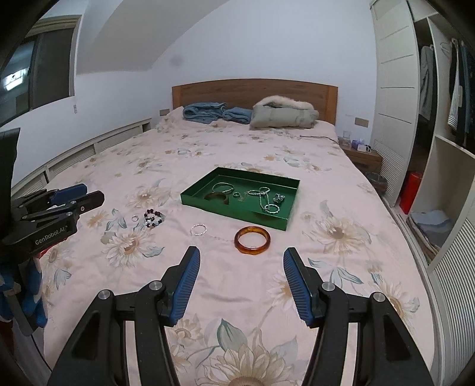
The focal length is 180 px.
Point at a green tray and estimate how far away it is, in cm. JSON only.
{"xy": [245, 181], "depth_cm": 62.1}
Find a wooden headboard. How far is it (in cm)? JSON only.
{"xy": [241, 93], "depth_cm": 168.2}
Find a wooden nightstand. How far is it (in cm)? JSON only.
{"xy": [365, 161], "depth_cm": 137.9}
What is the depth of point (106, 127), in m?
1.483
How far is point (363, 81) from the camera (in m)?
1.272
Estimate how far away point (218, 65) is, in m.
1.590
